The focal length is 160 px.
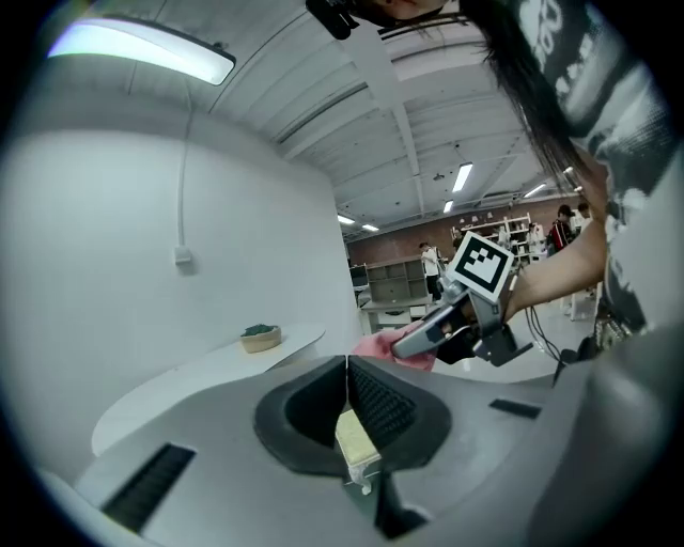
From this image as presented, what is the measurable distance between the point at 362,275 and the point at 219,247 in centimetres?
367.6

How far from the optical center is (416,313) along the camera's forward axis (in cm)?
200.1

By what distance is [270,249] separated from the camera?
1291 millimetres

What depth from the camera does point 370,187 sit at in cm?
295.9

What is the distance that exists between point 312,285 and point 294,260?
340 mm

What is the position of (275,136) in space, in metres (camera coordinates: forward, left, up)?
(1.376, 0.746, 1.545)

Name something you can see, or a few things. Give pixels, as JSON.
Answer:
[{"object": "seat", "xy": [352, 438]}]

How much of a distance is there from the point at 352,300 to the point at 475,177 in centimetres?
386.4

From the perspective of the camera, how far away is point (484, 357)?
0.487ft

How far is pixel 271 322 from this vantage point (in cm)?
118.1

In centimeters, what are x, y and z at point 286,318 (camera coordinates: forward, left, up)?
(131.3, 47.6, -37.4)

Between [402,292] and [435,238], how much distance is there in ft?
9.52

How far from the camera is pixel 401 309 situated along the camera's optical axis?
210.4 cm

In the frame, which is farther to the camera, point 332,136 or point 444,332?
point 332,136

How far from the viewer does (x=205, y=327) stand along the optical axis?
0.76m

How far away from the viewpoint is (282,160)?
5.008 ft

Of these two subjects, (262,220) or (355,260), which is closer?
(262,220)

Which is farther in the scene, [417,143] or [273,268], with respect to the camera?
[417,143]
